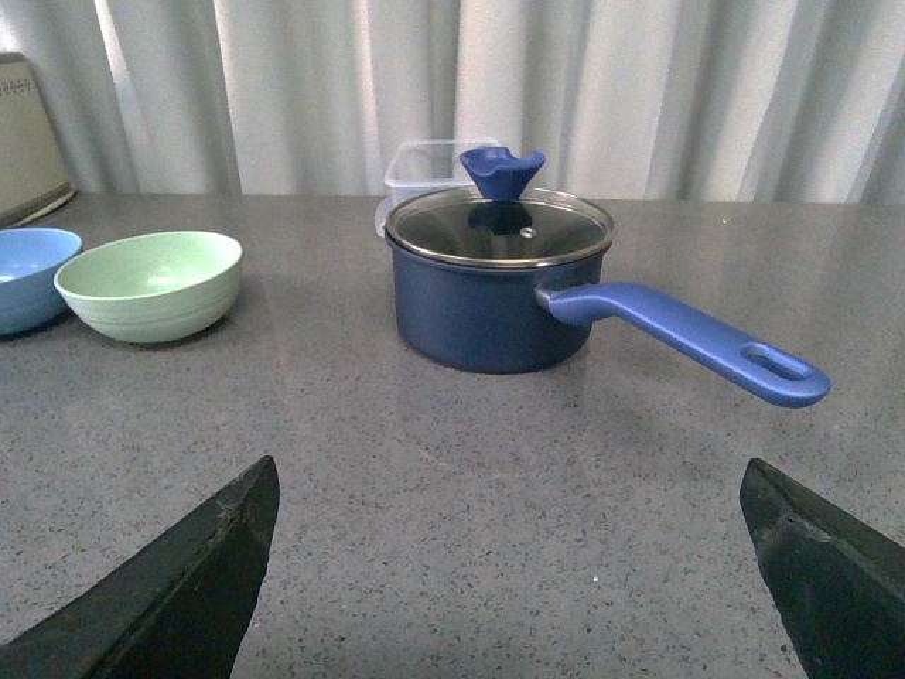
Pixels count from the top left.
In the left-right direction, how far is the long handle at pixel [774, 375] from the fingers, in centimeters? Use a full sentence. Seen from the wrist camera, the long handle at pixel [774, 375] is offset from the fingertips by 12.4 centimeters to the right.
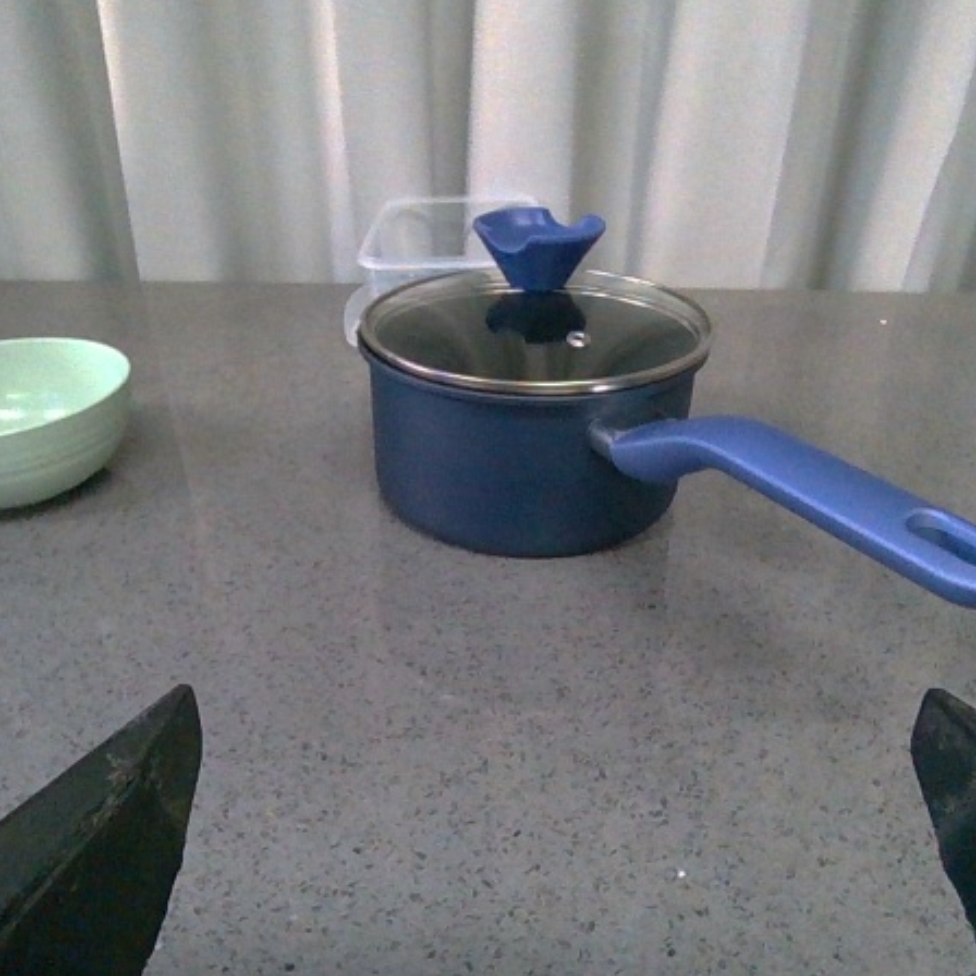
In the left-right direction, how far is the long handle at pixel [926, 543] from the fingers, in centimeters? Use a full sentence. Seen from the wrist camera, the long handle at pixel [926, 543] is offset from the fingertips by 11.8 centimeters to the right.
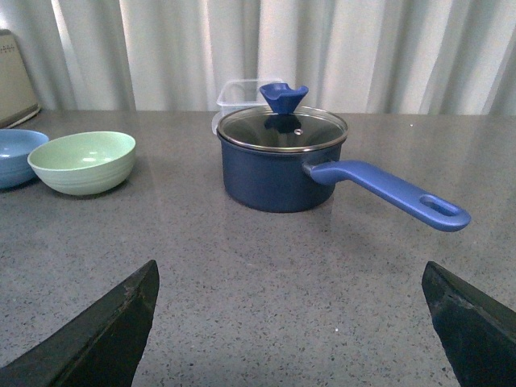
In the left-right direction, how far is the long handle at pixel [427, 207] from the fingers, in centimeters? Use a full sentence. Seen from the wrist camera, the long handle at pixel [427, 207] is offset from the fingertips by 11.8 centimeters to the right.
